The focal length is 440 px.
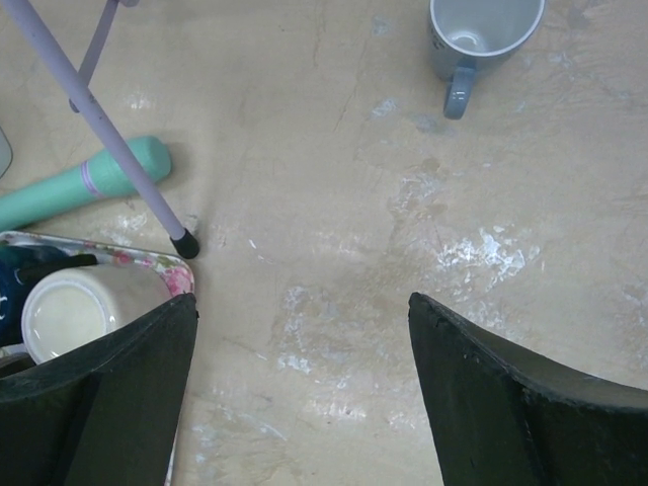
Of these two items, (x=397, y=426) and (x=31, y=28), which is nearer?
(x=31, y=28)

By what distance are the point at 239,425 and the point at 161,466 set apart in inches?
11.62

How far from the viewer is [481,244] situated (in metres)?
0.361

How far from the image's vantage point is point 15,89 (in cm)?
41.8

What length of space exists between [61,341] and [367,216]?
25.6 cm

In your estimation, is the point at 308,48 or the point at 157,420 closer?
the point at 157,420

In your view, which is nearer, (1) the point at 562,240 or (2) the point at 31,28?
(2) the point at 31,28

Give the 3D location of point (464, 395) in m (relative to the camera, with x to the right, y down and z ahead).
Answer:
(0.031, 0.034, 0.099)

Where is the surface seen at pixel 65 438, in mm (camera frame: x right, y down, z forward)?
(-41, 31, 66)

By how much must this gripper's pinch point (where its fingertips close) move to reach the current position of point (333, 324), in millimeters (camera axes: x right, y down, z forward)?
(16, 41, 227)

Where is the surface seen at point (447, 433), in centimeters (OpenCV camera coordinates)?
(3.1, 4.8, 11.1)

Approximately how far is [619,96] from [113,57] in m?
0.435

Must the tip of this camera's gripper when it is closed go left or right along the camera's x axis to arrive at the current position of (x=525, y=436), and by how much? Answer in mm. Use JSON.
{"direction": "right", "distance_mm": 41}

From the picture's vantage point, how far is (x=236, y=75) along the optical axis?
389mm

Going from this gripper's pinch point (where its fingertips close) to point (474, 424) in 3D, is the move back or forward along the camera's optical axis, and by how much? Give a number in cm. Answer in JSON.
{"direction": "back", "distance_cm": 5.4}

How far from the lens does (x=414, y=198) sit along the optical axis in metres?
0.368

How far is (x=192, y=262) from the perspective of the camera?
39.2 centimetres

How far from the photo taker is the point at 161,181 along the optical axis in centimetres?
39.7

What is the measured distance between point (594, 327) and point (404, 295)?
148 mm

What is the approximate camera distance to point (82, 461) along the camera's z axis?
0.071 m

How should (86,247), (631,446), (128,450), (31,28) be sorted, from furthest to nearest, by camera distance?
(86,247) > (31,28) > (128,450) > (631,446)

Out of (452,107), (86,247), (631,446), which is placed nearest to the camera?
(631,446)

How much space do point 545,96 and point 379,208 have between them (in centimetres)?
15.7

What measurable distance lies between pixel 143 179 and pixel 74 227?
14.1 centimetres

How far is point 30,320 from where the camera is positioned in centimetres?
31.4

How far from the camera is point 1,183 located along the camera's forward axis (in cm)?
41.9

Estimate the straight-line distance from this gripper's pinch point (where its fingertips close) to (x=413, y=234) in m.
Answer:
0.238
